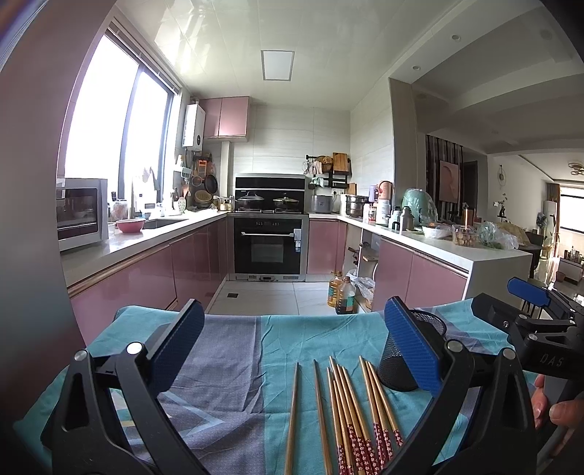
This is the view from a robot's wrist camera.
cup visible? Yes.
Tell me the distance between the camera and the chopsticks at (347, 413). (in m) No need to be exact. Approximately 0.2 m.
